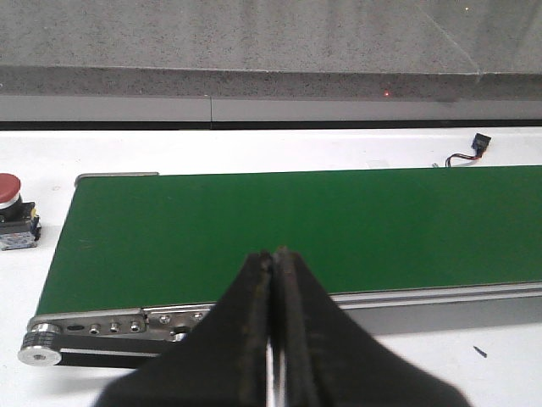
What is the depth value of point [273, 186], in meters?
0.417 meters
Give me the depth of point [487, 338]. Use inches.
15.2 inches
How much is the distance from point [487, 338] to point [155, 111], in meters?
0.475 meters
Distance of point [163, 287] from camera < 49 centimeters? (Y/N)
Y
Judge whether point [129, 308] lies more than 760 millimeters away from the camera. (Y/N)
N
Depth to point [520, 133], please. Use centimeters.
64.6 centimeters
